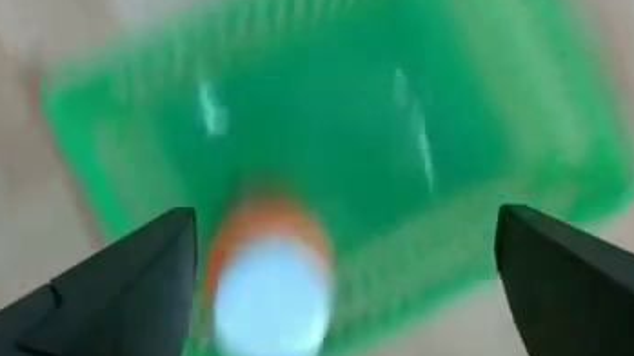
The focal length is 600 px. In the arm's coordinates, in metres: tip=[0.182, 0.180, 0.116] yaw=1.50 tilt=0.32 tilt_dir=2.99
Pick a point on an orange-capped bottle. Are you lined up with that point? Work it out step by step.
Orange-capped bottle: pixel (269, 291)
Going straight down, the gripper lands at: (321, 175)
Error right in the image ≈ -0.017 m
Error up in the image ≈ -0.018 m
Image right, in the arm's axes = (cos(yaw), sin(yaw)) = (cos(1.50), sin(1.50)) = (0.071, 0.997)
Image up, in the arm's axes = (-sin(yaw), cos(yaw)) = (-0.997, 0.071)
Move = error right × image right + error up × image up = -0.017 × (0.071, 0.997) + (-0.018) × (-0.997, 0.071) = (0.017, -0.018) m
Target = tip + move = (0.182, 0.180) + (0.017, -0.018) = (0.199, 0.162) m
Length of the move = √(0.017² + (-0.018)²) = 0.025 m
Lined up (within 0.02 m)? 0.025 ≥ 0.02, so no
